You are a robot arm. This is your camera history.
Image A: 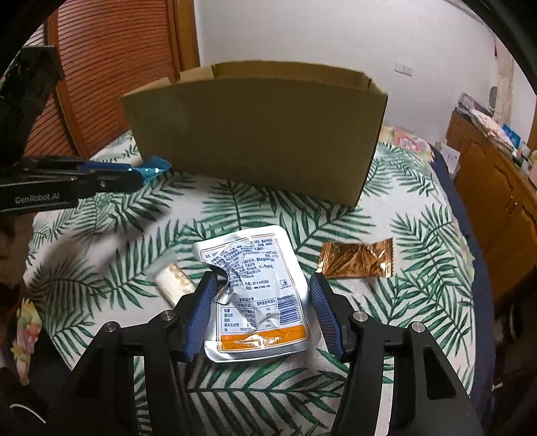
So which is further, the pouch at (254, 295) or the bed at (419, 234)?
bed

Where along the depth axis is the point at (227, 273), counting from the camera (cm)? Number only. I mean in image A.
11.2

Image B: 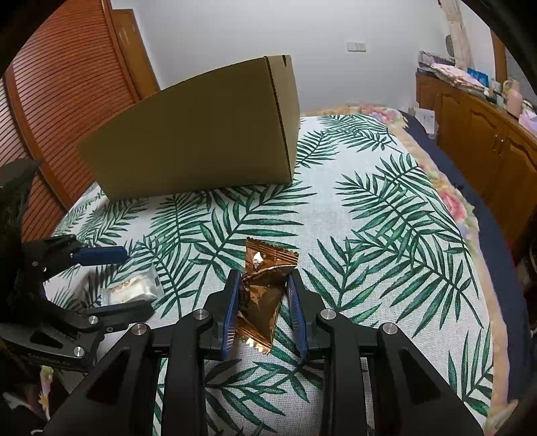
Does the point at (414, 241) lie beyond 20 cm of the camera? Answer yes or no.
No.

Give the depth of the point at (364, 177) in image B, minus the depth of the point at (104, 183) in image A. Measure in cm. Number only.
6.7

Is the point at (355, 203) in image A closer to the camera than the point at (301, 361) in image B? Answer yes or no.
No.

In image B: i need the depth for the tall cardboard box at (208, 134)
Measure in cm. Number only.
17.1

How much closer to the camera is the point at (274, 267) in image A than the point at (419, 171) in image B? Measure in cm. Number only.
5.2

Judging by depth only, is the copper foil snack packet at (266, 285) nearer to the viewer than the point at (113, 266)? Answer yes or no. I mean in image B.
Yes.

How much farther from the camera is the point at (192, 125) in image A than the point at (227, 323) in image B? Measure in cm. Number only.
11.8

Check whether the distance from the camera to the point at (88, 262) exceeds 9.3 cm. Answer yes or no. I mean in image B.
Yes.

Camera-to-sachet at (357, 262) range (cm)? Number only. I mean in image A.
14.9

